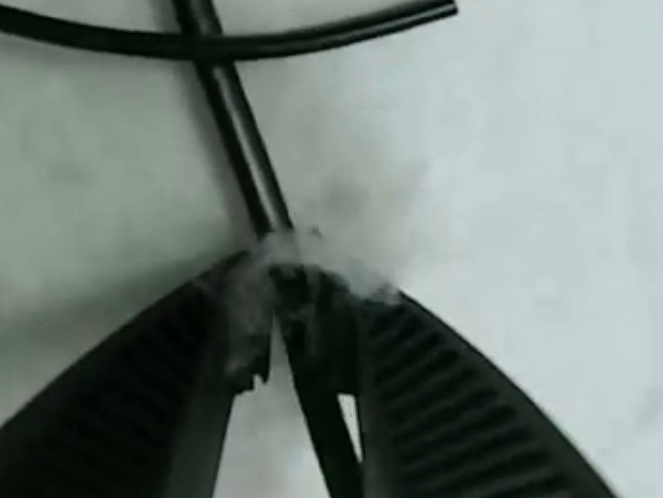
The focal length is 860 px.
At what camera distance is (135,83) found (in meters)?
0.121

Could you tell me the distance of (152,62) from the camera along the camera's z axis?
0.394 ft

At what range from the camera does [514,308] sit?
0.138 meters

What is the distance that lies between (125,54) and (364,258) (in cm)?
4.6

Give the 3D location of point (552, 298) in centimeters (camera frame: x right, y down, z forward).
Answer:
(3.5, 0.8, 13.9)

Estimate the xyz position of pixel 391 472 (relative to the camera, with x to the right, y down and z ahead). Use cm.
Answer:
(0.7, 2.4, 9.8)

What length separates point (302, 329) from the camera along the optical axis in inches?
4.78

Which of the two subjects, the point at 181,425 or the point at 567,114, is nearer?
the point at 181,425

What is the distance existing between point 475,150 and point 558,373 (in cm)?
3.9

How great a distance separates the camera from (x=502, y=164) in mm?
132

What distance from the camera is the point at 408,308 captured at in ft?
0.392

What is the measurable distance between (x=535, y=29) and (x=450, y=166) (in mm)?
24

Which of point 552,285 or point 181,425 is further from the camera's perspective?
point 552,285

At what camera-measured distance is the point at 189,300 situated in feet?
0.391

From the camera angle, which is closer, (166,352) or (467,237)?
(166,352)

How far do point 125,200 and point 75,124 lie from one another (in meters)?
0.013

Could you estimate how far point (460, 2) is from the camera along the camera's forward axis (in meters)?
0.125

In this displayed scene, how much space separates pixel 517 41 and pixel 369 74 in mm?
23

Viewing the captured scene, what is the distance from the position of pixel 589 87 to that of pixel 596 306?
3.5 cm

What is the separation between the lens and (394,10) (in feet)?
0.404

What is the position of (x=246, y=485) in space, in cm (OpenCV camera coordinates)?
(-1.3, 3.7, 14.0)
